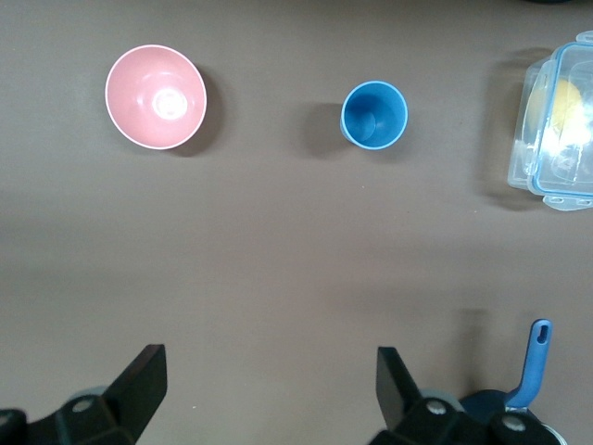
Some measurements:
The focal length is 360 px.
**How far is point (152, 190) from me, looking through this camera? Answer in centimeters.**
The camera is 55.6 cm from point (152, 190).

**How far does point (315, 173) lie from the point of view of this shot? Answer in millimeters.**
Its depth is about 564 mm.

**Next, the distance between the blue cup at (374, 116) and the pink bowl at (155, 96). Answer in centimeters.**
Around 32.6 cm, point to point.

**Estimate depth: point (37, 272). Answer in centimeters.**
It's roughly 57.2 cm from the lens.

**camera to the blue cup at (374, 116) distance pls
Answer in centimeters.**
Estimated at 54.1 cm.

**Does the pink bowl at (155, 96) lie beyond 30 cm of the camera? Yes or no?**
Yes

